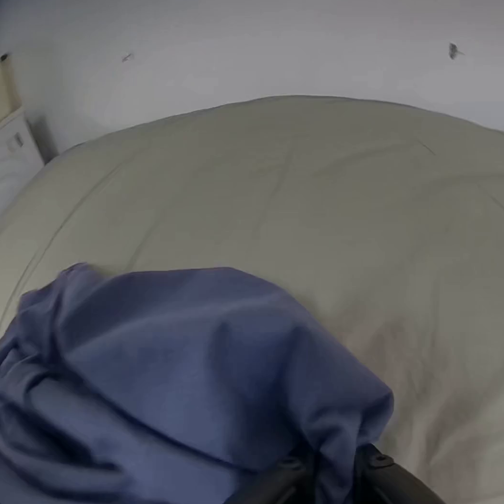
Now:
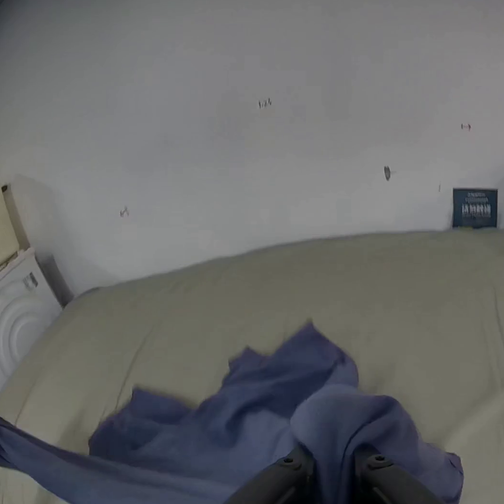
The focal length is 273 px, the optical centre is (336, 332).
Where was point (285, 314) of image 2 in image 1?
[299, 141]
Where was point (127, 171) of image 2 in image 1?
[141, 14]
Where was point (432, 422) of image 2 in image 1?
out of view
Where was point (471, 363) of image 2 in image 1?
out of view
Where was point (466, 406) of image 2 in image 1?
out of view
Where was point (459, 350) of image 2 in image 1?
out of view
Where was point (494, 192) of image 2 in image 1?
out of view
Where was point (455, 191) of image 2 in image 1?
out of view
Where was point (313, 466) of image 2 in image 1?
on the gripper
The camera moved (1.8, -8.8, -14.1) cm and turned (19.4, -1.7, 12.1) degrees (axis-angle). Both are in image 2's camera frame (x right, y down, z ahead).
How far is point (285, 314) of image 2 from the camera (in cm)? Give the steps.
Match in image 1: (299, 141)
Lens distortion: too large to triangulate
Estimated depth ≈ 50.4 cm
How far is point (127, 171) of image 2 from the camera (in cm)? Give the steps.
Match in image 1: (141, 14)
Lens distortion: too large to triangulate
Estimated depth ≈ 68.0 cm
